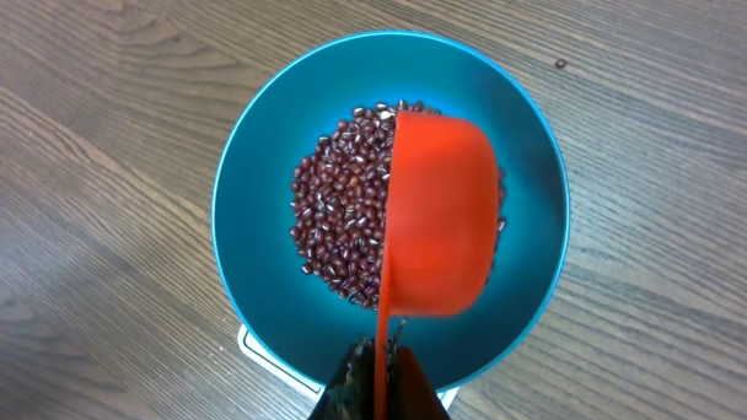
What translation, sideways and vertical only, points the jaws at the blue bowl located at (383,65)?
[A] 0in left; 2in down
[B] 0in left; 2in up
[B]
if the hand moves 2.4in straight ahead, does it still fall short of the blue bowl
[A] Yes
[B] No
[A]
Test item: indicate whether the scoop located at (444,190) is located left or right of the gripper.
[A] left
[B] right
[B]
To center the gripper's aim on the scoop, which vertical direction in the camera picture?
[A] down
[B] up
[B]
